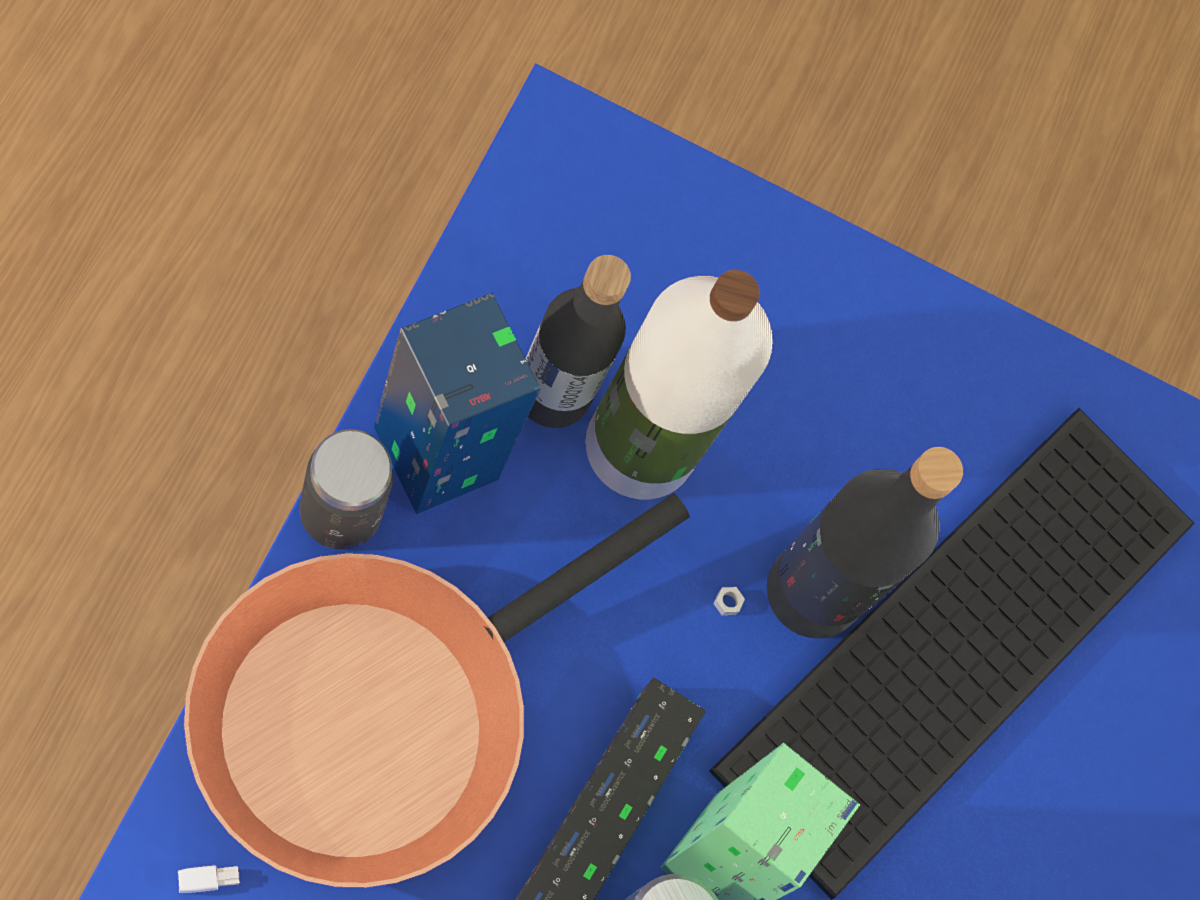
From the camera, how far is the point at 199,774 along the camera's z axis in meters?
1.558

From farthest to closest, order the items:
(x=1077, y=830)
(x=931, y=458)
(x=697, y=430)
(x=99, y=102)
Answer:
1. (x=99, y=102)
2. (x=1077, y=830)
3. (x=697, y=430)
4. (x=931, y=458)

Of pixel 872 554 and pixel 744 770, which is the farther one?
pixel 744 770

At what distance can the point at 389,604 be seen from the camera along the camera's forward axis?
165.8 cm

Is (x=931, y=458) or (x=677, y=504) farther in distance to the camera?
(x=677, y=504)

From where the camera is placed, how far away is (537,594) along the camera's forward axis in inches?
64.44

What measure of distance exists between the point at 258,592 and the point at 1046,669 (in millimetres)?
605

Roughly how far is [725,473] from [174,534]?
827mm

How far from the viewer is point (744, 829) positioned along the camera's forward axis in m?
1.459

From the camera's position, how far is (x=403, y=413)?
160.6 centimetres

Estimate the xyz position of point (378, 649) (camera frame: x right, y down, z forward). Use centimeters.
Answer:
(-16.3, 14.7, 165.1)

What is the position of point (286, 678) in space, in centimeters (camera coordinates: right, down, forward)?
(-22.8, 16.6, 163.1)

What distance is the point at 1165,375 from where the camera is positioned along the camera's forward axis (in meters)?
2.648

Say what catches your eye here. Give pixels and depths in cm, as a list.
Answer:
- bottle [861,545]: 153.7 cm
- pan [370,709]: 163.5 cm

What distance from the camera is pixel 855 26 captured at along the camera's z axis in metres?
2.724

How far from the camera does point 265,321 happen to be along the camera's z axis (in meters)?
2.463

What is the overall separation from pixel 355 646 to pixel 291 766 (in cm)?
10.0

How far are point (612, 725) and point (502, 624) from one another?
11.8 cm
